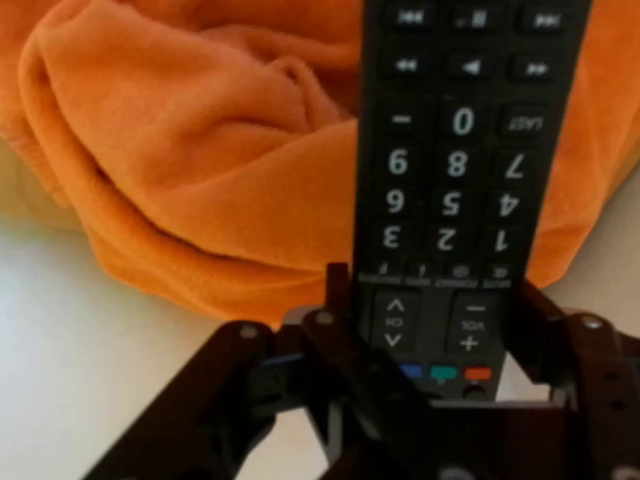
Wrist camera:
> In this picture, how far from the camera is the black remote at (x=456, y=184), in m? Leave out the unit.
0.129
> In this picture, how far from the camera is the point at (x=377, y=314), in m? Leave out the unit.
0.145
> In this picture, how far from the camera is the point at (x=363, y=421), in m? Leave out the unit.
0.085
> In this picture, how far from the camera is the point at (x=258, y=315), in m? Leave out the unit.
0.263
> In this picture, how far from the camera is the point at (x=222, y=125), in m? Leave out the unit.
0.214
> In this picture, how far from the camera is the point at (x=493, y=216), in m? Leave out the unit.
0.132
